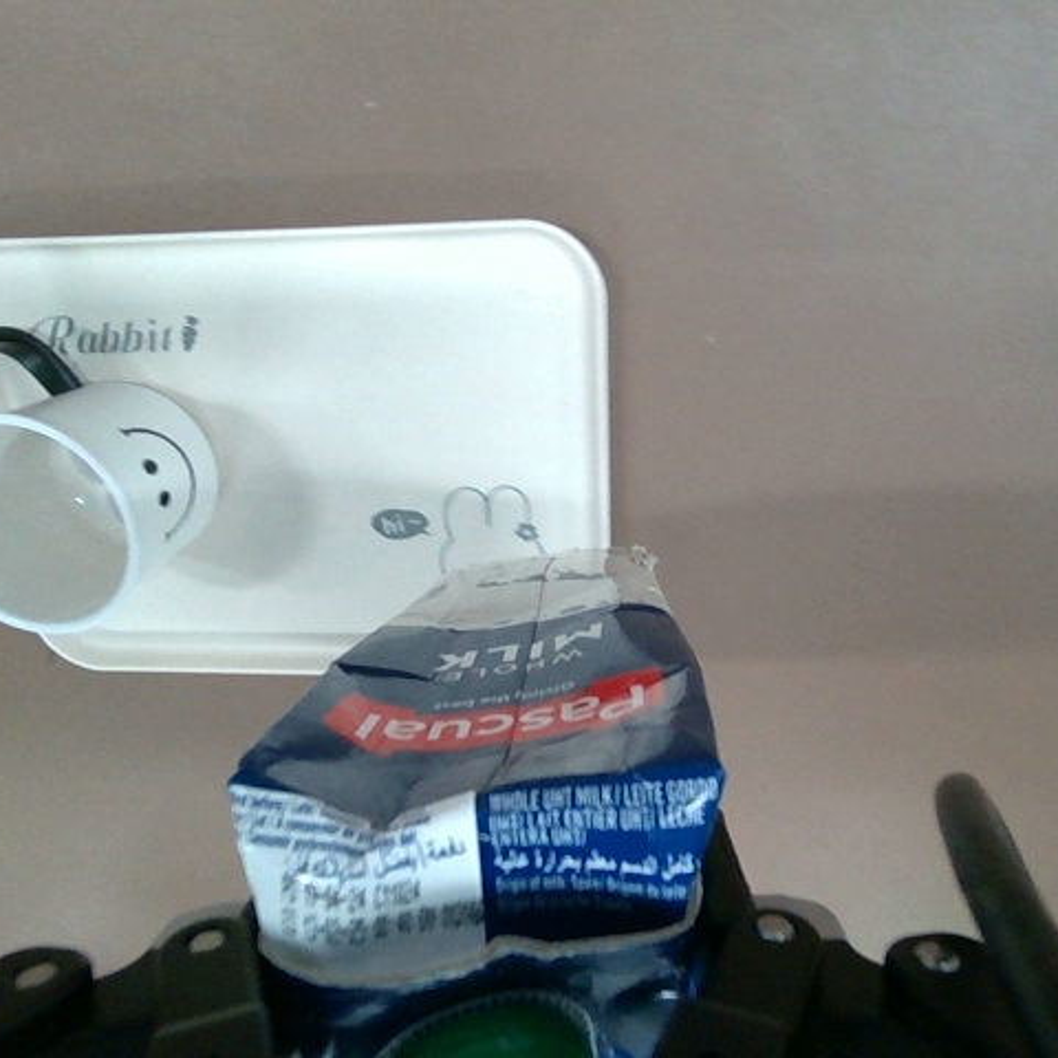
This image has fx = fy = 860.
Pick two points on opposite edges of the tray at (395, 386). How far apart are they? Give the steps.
Physical size: about 22.1 cm
Opposite edges: (269, 232), (286, 672)
Apparent size = sqrt((286 - 269)^2 + (672 - 232)^2) = 440 px
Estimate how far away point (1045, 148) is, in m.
0.342
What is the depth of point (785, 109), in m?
0.343
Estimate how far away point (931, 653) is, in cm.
42.9
